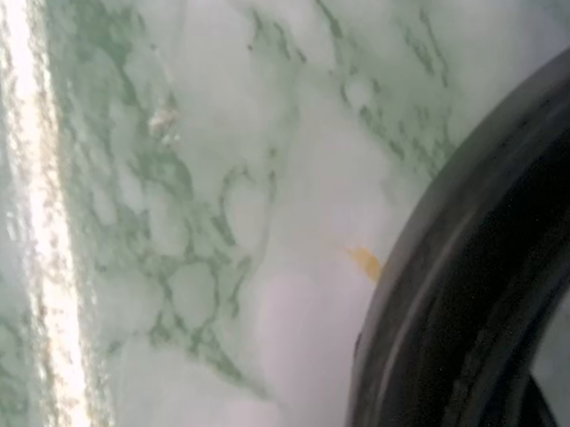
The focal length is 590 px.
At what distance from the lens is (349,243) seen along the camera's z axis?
4.27 inches

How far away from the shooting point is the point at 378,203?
10.8cm

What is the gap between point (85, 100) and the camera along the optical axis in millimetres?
105

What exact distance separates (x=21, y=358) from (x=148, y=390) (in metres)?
0.022

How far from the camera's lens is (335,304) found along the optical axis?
10.9 centimetres

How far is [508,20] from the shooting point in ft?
0.344

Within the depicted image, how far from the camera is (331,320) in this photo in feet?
0.360

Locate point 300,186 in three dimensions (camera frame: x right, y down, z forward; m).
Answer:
(0.004, -0.005, 0.107)

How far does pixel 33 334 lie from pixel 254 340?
3.9 centimetres

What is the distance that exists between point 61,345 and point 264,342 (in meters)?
0.036

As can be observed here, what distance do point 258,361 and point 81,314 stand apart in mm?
32

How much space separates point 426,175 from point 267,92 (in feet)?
0.106

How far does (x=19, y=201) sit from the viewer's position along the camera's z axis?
10.7 centimetres

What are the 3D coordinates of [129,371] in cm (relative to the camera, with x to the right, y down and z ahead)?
(-2.7, 2.7, 11.0)

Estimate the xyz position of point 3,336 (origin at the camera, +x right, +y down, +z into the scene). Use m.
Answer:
(-0.048, 0.020, 0.109)

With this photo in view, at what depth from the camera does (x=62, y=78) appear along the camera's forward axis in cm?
10.5

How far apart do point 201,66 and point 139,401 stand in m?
0.057

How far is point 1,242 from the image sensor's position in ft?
0.353
